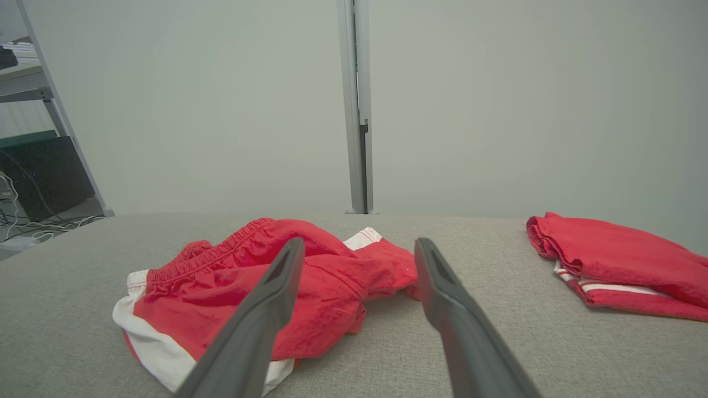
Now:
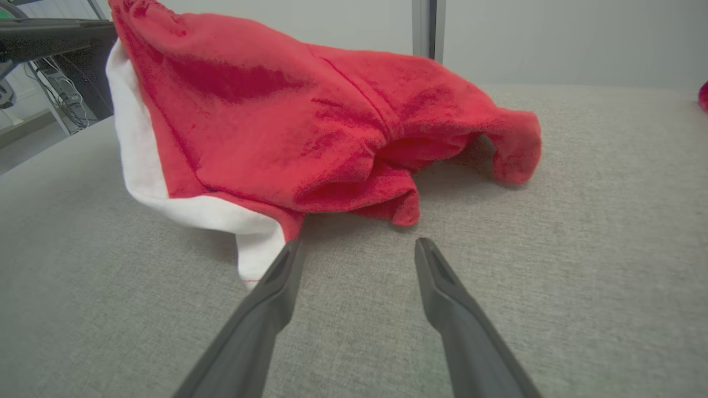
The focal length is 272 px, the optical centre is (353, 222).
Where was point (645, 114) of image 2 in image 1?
[493, 243]
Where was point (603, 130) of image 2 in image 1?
[467, 257]
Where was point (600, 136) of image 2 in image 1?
[464, 261]
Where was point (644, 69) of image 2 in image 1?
[510, 196]
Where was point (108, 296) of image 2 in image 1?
out of view
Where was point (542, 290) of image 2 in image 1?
[427, 366]
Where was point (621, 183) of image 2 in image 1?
[472, 295]
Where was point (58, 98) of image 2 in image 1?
out of view
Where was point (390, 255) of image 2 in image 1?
[340, 352]
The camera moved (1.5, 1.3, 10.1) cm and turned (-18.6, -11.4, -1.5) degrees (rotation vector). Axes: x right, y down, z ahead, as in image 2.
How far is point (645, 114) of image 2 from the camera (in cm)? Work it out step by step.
In image 1: (493, 243)
Lens distortion: too large to triangulate
Depth by eye ≈ 21.2 cm
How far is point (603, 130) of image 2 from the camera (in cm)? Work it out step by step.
In image 1: (467, 257)
Lens distortion: too large to triangulate
Depth by eye ≈ 19.8 cm
